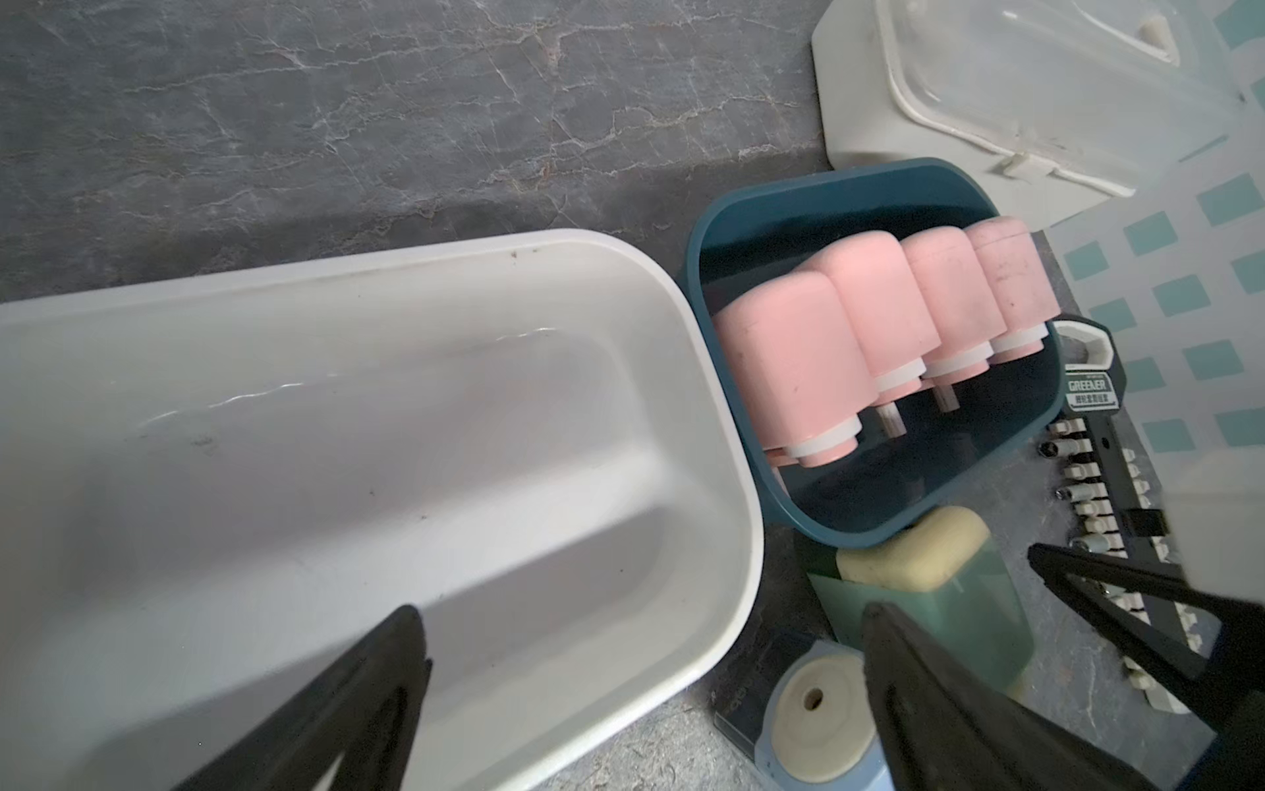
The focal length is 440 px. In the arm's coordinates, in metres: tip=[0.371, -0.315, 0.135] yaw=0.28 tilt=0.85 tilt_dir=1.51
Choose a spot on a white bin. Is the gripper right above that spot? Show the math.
White bin: at (740, 492)
Going straight down, the gripper lands at: (548, 584)
Offset right in the image ≈ 0.064 m
Offset up in the image ≈ 0.035 m
Image right, in the arm's axes = (cos(yaw), sin(yaw)) = (cos(0.28), sin(0.28)) = (0.961, 0.276)
Image up, in the arm's axes = (-sin(yaw), cos(yaw)) = (-0.276, 0.961)
Move = offset right · image right + offset up · image up = 0.064 · (0.961, 0.276) + 0.035 · (-0.276, 0.961) = (0.052, 0.051) m
Goal = tip + move = (0.371, -0.315) + (0.052, 0.051) = (0.423, -0.264) m
Distance to move = √(0.052² + 0.051²) = 0.073 m
Lined up (within 0.02 m)? 0.073 ≥ 0.02, so no
